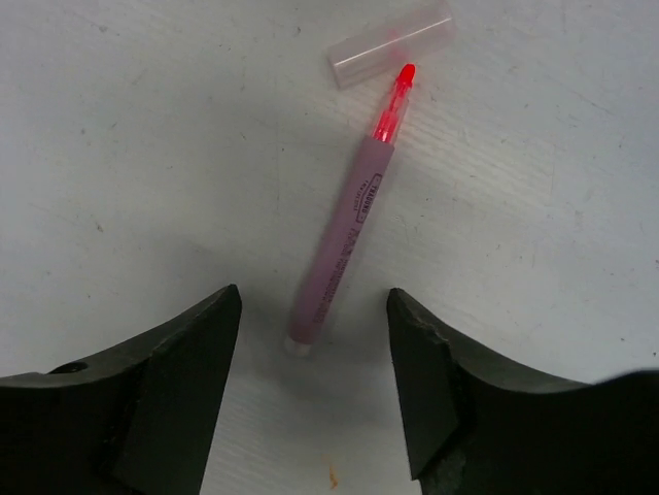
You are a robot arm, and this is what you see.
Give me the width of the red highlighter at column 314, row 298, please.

1.1 centimetres

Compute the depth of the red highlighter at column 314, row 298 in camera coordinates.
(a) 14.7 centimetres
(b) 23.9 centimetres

(a) 14.7 centimetres

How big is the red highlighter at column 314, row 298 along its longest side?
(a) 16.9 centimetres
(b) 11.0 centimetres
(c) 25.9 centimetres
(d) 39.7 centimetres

(b) 11.0 centimetres

